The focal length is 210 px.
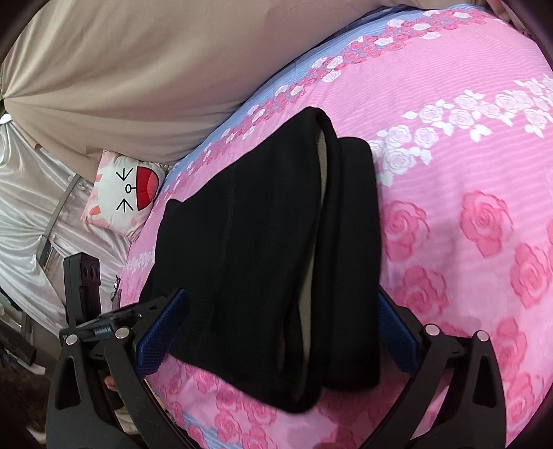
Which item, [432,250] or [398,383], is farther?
[432,250]

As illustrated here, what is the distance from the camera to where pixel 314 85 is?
29.2 cm

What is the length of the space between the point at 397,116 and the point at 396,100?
2.8 cm

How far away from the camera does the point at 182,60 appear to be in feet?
1.068

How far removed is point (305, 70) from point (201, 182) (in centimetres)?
32.8

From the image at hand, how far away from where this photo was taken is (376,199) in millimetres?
119

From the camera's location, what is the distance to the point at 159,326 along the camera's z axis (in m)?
0.073

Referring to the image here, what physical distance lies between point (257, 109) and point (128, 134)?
0.513 metres

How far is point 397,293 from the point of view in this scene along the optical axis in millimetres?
94

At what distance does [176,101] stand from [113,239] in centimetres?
76.0

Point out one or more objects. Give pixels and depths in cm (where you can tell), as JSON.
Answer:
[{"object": "cartoon-face pillow", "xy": [124, 193], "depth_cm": 72.5}, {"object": "bed", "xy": [484, 166]}]

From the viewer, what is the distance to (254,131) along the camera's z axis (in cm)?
36.6

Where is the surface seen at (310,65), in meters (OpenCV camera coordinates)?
(0.073, -0.331, 0.348)

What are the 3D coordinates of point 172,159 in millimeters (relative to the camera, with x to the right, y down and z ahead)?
(-417, -263, 764)

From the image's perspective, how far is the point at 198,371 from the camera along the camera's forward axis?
161 mm

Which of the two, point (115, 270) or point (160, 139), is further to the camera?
point (115, 270)

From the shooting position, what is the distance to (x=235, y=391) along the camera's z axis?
0.126 meters

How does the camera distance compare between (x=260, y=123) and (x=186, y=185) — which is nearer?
(x=260, y=123)
